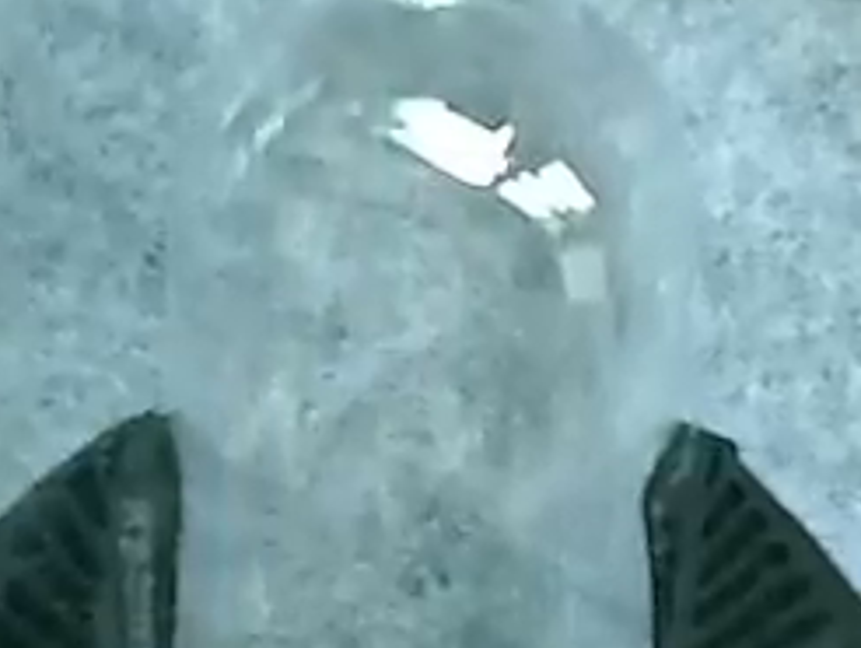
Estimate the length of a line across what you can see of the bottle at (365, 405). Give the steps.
Actual span ≈ 3.9 cm
Opposite edges: (178, 392), (663, 427)
Apparent span = √((663 − 178)² + (427 − 392)²) = 486 px
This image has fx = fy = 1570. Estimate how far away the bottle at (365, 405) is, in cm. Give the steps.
Depth = focal length × actual span ÷ apparent span = 1570 × 3.9 ÷ 486 = 12.6 cm
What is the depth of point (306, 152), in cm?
12.3
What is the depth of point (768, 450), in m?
0.14
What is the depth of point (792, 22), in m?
0.13
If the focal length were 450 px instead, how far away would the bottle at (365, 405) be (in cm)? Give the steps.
Depth = focal length × actual span ÷ apparent span = 450 × 3.9 ÷ 486 = 3.6 cm
